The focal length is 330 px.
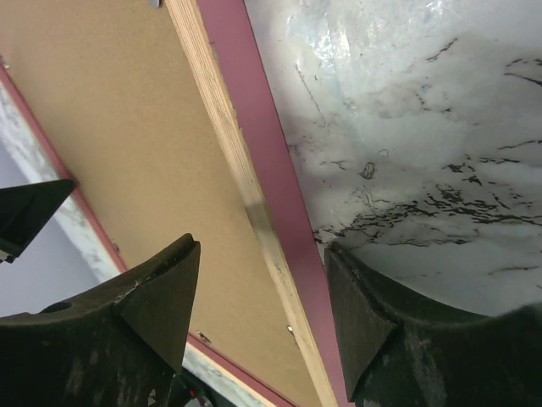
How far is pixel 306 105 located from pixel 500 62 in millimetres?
60

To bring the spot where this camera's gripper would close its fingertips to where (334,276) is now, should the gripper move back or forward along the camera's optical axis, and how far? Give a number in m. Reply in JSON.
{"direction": "back", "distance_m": 0.025}

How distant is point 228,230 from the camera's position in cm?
18.9

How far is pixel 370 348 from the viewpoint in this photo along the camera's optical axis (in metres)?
0.077

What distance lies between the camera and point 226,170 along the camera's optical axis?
16.0cm

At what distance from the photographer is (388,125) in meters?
0.103

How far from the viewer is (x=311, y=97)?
0.384 ft

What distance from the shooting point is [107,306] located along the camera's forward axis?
75 mm

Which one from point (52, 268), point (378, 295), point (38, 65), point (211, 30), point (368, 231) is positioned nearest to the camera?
point (378, 295)

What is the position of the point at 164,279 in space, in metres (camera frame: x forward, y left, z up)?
(0.103, 0.034, -0.023)

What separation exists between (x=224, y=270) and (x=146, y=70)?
5.02 inches

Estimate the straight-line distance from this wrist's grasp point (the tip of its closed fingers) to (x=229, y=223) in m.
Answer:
0.042

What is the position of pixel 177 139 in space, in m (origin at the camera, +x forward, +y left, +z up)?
(0.177, 0.051, 0.035)

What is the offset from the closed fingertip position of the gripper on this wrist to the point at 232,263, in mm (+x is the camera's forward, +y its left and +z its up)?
(59, 20, -16)

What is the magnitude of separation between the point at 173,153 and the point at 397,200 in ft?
0.413

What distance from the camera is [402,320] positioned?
2.44 inches

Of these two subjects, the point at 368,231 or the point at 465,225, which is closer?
the point at 465,225

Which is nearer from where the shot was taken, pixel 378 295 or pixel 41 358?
pixel 41 358

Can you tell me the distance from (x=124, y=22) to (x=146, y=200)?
0.127 metres

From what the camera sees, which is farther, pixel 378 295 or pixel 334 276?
pixel 334 276

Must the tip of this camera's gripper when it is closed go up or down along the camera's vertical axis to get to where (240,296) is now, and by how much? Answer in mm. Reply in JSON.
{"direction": "down", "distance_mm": 42}

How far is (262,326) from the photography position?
0.228 m

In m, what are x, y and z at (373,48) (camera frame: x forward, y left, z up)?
(0.094, -0.029, 0.045)

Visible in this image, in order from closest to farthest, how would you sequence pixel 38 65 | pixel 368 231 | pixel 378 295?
pixel 378 295
pixel 368 231
pixel 38 65

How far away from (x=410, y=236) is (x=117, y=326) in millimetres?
97

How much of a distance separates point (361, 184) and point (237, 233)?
84 mm

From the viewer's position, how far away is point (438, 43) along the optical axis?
8.3 cm
